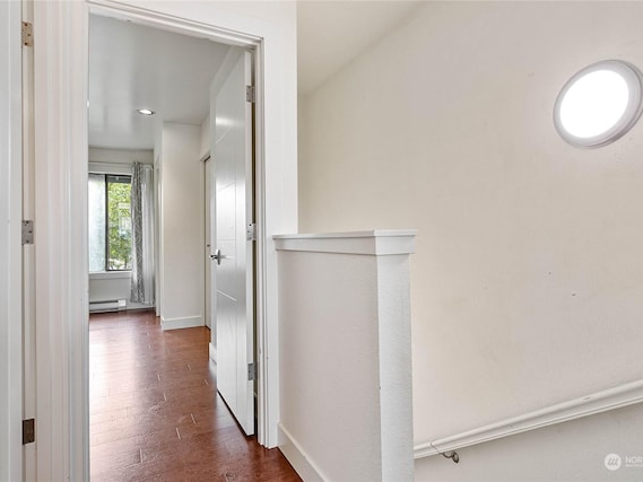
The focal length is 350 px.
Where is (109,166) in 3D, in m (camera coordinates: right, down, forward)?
(-3.36, -1.18, 5.64)

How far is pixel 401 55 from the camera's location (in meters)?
2.45

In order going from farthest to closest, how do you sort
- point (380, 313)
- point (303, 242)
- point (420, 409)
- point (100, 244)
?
1. point (100, 244)
2. point (420, 409)
3. point (303, 242)
4. point (380, 313)

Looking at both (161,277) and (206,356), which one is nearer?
(206,356)

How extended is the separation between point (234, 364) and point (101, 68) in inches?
106

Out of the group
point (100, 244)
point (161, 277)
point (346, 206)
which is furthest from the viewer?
point (100, 244)

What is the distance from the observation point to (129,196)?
232 inches

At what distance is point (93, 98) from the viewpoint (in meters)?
3.62

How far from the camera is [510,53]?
68.5 inches

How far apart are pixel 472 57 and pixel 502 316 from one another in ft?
4.62

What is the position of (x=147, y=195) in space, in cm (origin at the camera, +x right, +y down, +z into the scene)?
(-274, -71, 561)

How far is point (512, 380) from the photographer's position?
1.71 m

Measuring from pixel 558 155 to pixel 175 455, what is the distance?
2.34m

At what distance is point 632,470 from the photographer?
1279 millimetres

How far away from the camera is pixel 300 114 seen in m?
3.91

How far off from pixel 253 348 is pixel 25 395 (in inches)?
37.7

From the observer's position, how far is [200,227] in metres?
4.71

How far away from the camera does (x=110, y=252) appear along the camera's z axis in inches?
229

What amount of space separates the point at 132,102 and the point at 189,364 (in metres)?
2.75

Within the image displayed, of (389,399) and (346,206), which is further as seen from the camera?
(346,206)

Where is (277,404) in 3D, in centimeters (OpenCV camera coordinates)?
(-23, 86, 186)

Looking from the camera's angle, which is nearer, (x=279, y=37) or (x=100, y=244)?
(x=279, y=37)

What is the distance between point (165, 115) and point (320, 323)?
12.2 feet
